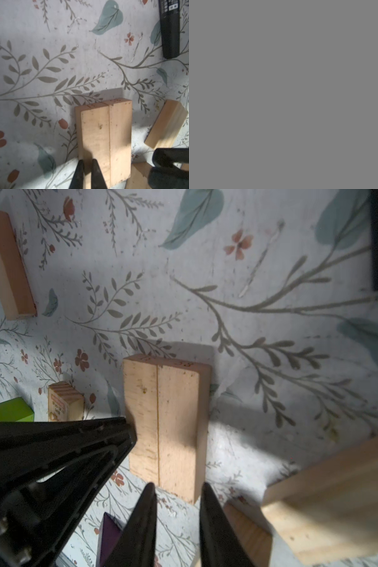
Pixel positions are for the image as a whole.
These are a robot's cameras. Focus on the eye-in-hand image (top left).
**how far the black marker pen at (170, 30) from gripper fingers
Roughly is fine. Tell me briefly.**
About 14 cm from the black marker pen at (170, 30).

